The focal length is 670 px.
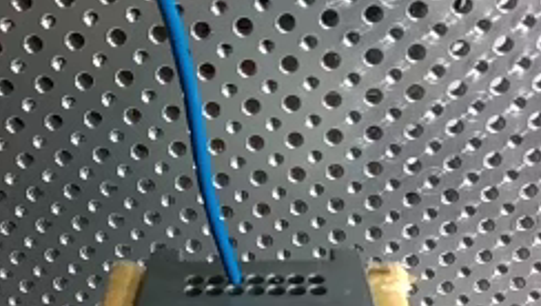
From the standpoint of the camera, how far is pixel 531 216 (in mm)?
362

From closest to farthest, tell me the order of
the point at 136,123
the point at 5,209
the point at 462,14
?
the point at 462,14, the point at 136,123, the point at 5,209

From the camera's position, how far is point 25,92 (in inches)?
13.01

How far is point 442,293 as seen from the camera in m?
0.384

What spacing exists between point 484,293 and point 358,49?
165 millimetres

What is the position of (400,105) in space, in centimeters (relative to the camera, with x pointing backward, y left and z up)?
(-33.5, -6.4, 2.3)

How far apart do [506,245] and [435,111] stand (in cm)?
9.0

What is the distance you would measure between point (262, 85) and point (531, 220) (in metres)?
0.165

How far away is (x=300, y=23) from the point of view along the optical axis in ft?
1.035

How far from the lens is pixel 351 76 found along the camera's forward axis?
333mm

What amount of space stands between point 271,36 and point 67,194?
14.0 cm

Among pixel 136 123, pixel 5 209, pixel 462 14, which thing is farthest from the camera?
pixel 5 209

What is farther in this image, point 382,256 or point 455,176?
point 382,256

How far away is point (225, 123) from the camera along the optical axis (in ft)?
1.108

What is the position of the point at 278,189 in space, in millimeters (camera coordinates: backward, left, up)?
(-358, -4, -20)

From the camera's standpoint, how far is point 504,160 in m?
0.347

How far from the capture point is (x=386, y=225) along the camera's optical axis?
0.365m

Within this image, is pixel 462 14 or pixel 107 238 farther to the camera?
pixel 107 238

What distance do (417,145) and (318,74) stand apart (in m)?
0.065

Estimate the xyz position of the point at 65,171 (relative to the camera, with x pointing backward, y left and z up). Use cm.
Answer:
(-35.0, 10.8, -1.0)

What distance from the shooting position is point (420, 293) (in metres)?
0.385

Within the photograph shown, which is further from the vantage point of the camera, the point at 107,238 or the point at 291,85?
the point at 107,238

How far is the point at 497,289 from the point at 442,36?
155mm
